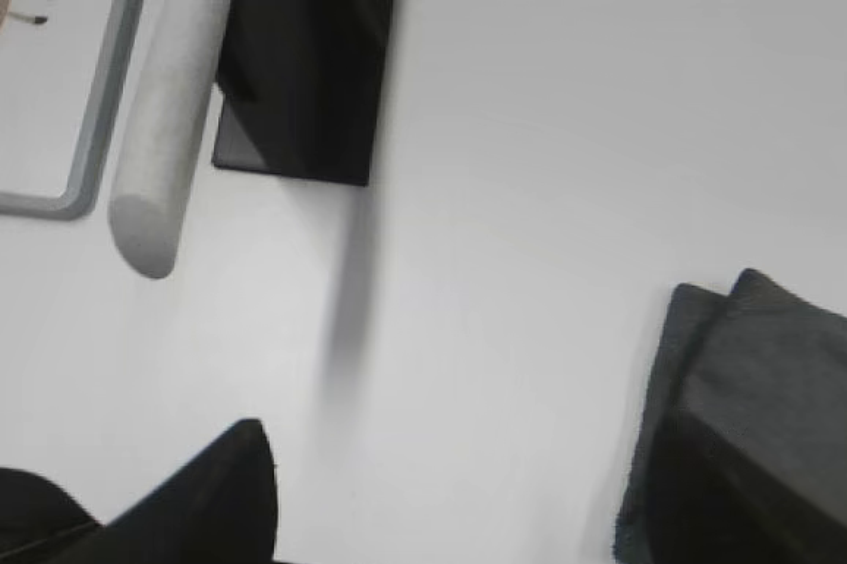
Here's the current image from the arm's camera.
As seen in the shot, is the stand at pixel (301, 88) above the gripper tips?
Yes
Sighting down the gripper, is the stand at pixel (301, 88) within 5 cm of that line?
No
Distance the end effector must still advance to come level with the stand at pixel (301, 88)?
About 9.9 in
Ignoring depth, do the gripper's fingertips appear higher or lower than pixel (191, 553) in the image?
Higher
